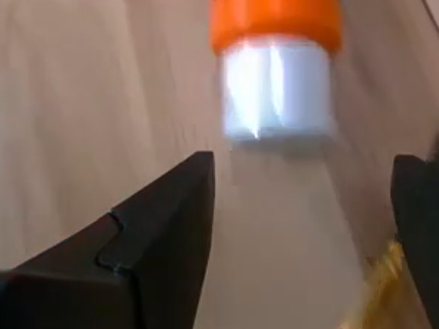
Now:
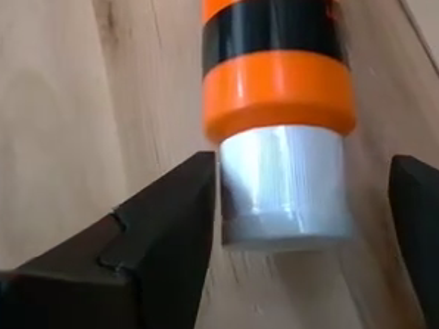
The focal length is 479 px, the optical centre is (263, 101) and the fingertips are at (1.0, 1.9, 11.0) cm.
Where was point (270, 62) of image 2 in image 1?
out of view
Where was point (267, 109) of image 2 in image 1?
[264, 28]
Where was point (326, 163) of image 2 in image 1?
[313, 72]
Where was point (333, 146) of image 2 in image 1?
[321, 59]
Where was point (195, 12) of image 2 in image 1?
out of view
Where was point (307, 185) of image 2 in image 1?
[297, 91]
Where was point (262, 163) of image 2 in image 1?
[259, 72]
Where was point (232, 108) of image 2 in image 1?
[234, 26]
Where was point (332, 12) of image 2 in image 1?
out of view
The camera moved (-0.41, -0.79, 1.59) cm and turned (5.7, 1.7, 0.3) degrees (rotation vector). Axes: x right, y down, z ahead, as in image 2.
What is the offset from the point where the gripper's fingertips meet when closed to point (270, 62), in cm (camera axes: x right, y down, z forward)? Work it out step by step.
Match in image 1: out of view, so can't triangulate
Depth ≈ 9.4 cm
Right of the camera = (x - centre x) · depth / focal length = (270 - 263) · 9.4 / 479 = 0.1 cm
Down from the camera = (y - centre y) · depth / focal length = (62 - 101) · 9.4 / 479 = -0.8 cm
From the fingertips = (right, down, depth) - fingertips = (0.1, -0.8, 9.4) - (1.0, 1.9, 11.0) = (-0.9, -2.7, -1.6) cm
Between the fingers? no
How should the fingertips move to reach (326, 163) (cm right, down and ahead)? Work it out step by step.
Match in image 1: (313, 72)
Lens distortion: small
Without the rotation = (313, 72) rotated by (-5.7, -1.7, -0.3) degrees = (299, 119)
Disparity in y = 119 - 163 = -44 px
Pixels from centre = 119 - 101 = 18 px
Depth = (focal length · move down - pixels from centre · move ahead) / disparity = (479 · (-0.79) - 18 · 1.59) / (-44) = (-378.41 - 28.62) / (-44) = -407.03 / (-44) = 9.3 cm
Right of the camera = (x - centre x) · depth / focal length = (326 - 263) · 9.3 / 479 = 1.2 cm
Down from the camera = (y - centre y) · depth / focal length = (163 - 101) · 9.3 / 479 = 1.2 cm
From the fingertips = (right, down, depth) - fingertips = (1.2, 1.2, 9.3) - (1.0, 1.9, 11.0) = (0.2, -0.7, -1.7) cm
Between the fingers? maybe
